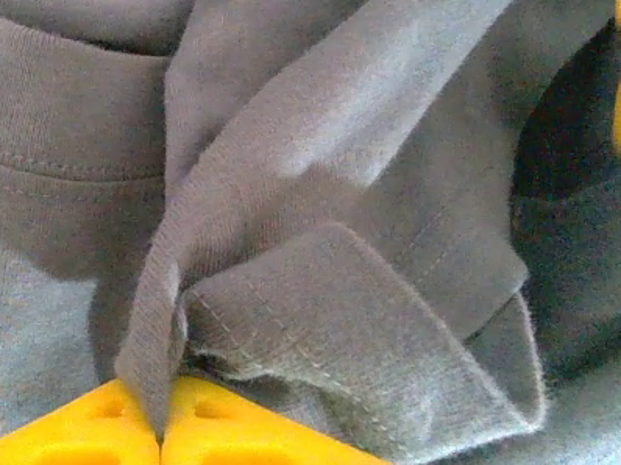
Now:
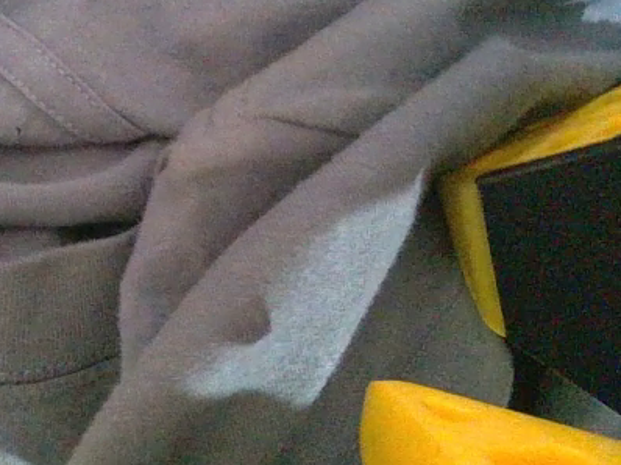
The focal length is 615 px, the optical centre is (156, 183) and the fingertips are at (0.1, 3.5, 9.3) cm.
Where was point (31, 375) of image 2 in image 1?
[69, 171]
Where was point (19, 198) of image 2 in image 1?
[66, 1]
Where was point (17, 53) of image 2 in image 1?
out of view
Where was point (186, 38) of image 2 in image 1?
out of view
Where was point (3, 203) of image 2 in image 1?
[49, 3]
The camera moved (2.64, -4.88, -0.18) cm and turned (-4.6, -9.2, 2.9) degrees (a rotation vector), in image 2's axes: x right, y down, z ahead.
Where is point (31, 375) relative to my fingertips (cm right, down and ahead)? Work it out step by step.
Match in image 1: (69, 171)
Lens distortion: small
Corrected for the turn = (69, 171) rotated by (4.6, 9.2, -2.9) degrees = (166, 124)
Shift in y = 124 − 375 = -251 px
Pixels from centre = 124 − 183 = -59 px
Depth = (focal length × move down − pixels from centre × move ahead) / shift = (615 × (-4.88) − (-59) × (-0.18)) / (-251) = (-3001.2 − 10.62) / (-251) = -3011.82 / (-251) = 12.0 cm
Right of the camera = (x − centre x) × depth / focal length = (31 − 156) × 12.0 / 615 = -2.4 cm
Down from the camera = (y − centre y) × depth / focal length = (375 − 183) × 12.0 / 615 = 3.7 cm
Offset = (right, down, depth) − fingertips = (-2.4, 3.7, 12.0) − (0.1, 3.5, 9.3) = (-2.5, 0.2, 2.7) cm
Is that point where the fingertips would close? no
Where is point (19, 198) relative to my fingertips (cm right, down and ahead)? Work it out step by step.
Match in image 1: (66, 1)
Lens distortion: small
Corrected for the turn = (66, 1) rotated by (4.6, 9.2, -2.9) degrees = (154, -49)
Shift in y = -49 − 198 = -247 px
Pixels from centre = -49 − 183 = -232 px
Depth = (focal length × move down − pixels from centre × move ahead) / shift = (615 × (-4.88) − (-232) × (-0.18)) / (-247) = (-3001.2 − 41.76) / (-247) = -3042.96 / (-247) = 12.3 cm
Right of the camera = (x − centre x) × depth / focal length = (19 − 156) × 12.3 / 615 = -2.7 cm
Down from the camera = (y − centre y) × depth / focal length = (198 − 183) × 12.3 / 615 = 0.3 cm
Offset = (right, down, depth) − fingertips = (-2.7, 0.3, 12.3) − (0.1, 3.5, 9.3) = (-2.8, -3.2, 3.0) cm
Is that point where the fingertips would close? no
